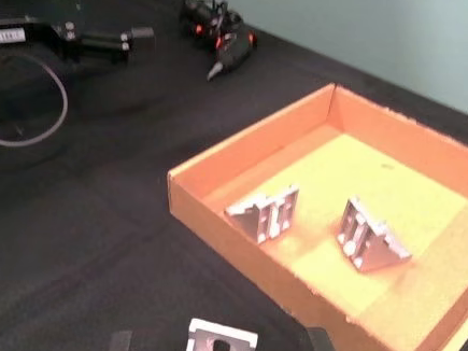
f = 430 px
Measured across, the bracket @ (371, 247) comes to 46mm.
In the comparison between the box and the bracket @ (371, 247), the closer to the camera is the bracket.
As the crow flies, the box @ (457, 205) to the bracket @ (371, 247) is 129mm.
